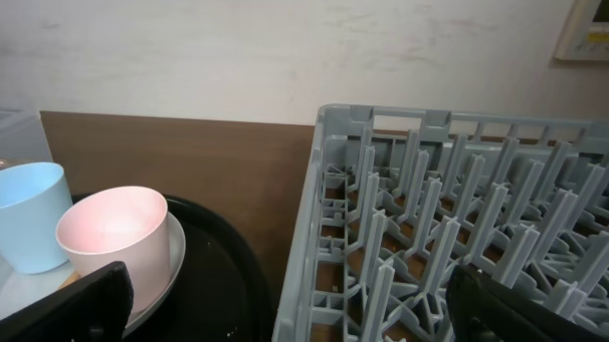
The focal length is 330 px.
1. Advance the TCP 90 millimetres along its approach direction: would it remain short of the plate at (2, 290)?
Yes
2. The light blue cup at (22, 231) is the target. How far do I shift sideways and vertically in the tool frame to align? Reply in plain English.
Shift 216 millimetres to the left and 92 millimetres down.
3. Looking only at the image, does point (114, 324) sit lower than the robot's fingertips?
Yes.
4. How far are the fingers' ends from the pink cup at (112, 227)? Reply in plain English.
approx 234 millimetres
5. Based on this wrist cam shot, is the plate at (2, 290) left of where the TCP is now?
Yes
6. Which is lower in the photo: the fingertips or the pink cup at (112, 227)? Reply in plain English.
The fingertips are lower in the photo.
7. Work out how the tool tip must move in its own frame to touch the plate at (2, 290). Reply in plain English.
Using the gripper's own axes, the move from the fingertips to the plate at (2, 290) is 251 millimetres to the left, 153 millimetres down and 140 millimetres forward.
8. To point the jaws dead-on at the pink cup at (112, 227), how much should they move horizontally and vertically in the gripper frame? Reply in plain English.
The alignment correction needed for the pink cup at (112, 227) in the end effector's frame is 148 millimetres to the left and 95 millimetres down.
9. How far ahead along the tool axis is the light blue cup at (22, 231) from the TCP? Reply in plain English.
That'd be 144 millimetres.
